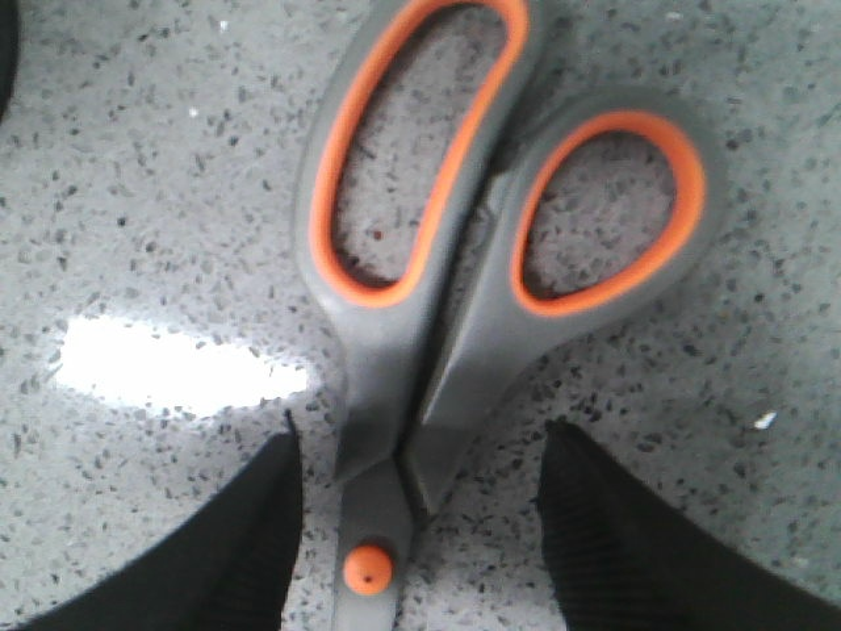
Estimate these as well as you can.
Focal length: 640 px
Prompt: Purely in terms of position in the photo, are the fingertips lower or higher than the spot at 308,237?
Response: lower

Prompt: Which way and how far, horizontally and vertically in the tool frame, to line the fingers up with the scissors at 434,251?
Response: 1 millimetre right, 37 millimetres up

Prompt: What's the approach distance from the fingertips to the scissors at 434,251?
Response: roughly 20 millimetres

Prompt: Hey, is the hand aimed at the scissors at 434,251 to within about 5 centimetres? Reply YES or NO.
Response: YES

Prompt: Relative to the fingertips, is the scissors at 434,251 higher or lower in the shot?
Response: higher

